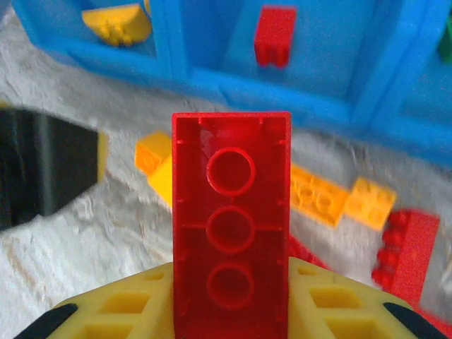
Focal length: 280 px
1. Would you say the yellow brick at pixel [371, 201] is wider than 0.05 metres? (Y/N)
N
2. Which is the closer of the two, the long red lego at pixel [231, 157] or the yellow brick at pixel [371, 201]?
long red lego
